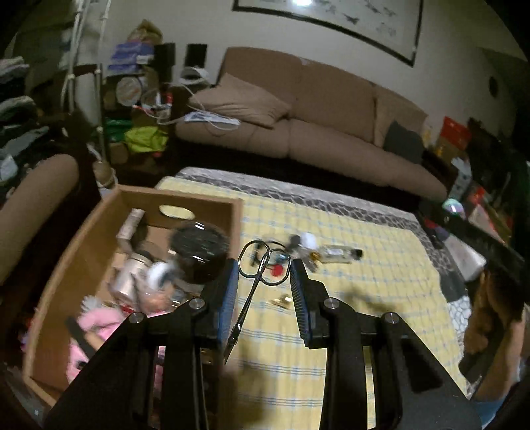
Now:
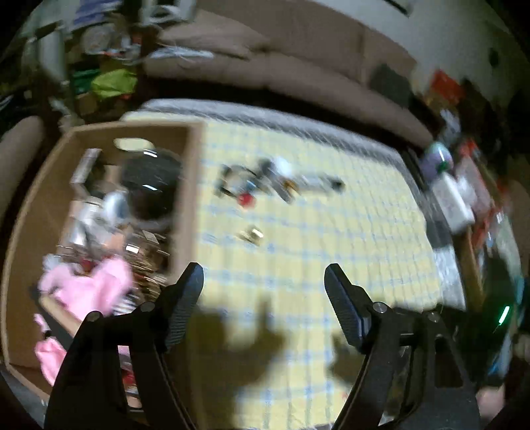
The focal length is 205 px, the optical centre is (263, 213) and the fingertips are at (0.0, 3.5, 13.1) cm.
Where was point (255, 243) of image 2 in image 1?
[285, 307]
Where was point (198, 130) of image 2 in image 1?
[236, 208]
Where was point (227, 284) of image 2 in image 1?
[259, 342]
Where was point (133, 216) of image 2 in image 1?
[180, 278]
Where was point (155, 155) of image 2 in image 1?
[202, 228]
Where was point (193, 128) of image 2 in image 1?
[233, 205]
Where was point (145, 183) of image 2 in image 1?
[194, 254]
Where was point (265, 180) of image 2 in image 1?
[294, 253]
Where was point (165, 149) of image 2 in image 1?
[210, 223]
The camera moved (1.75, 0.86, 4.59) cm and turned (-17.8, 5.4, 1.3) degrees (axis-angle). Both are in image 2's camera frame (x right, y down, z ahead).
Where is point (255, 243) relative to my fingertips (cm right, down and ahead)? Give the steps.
Same point in image 1: (285, 307)
Lens distortion: too large to triangulate
Estimated depth ~ 27.3 cm
Right of the camera = (x - centre x) * depth / focal length = (255 - 263) * 27.3 / 205 = -1.1 cm
Down from the camera = (y - centre y) * depth / focal length = (243 - 213) * 27.3 / 205 = 4.0 cm
Offset = (right, down, depth) - fingertips = (-1.1, 4.0, 27.3) - (0.0, 3.5, 13.1) = (-1.1, 0.5, 14.2) cm
Would closing now pinch that exact spot? no
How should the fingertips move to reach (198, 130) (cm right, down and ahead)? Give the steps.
Same point in image 1: (236, 208)
Lens distortion: too large to triangulate
Estimated depth ~ 24.3 cm
Right of the camera ~ -8.5 cm
Down from the camera ~ -10.8 cm
Offset = (right, down, depth) - fingertips = (-8.5, -10.8, 24.3) - (0.0, 3.5, 13.1) = (-8.5, -14.3, 11.2) cm
Would closing now pinch that exact spot? no
